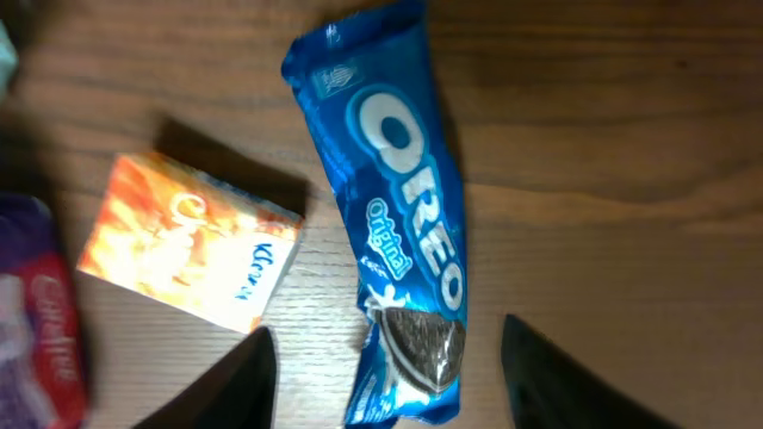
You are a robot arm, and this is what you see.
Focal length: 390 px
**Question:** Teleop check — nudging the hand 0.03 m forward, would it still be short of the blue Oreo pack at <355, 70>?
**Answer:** yes

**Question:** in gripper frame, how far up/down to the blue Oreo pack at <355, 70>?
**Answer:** up: 0.060 m

